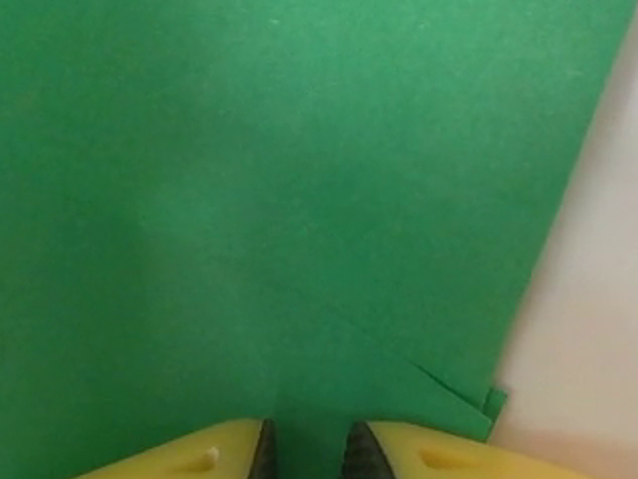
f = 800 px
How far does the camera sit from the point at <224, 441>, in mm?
84 millimeters from the camera.
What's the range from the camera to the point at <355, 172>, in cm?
Estimated at 8.5 centimeters.
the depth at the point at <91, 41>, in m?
Around 0.086 meters.
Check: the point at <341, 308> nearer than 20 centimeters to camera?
yes
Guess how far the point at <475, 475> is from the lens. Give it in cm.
The camera is 7.7 centimeters from the point at <475, 475>.
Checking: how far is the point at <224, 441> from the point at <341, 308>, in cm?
Around 1.9 centimeters, point to point.
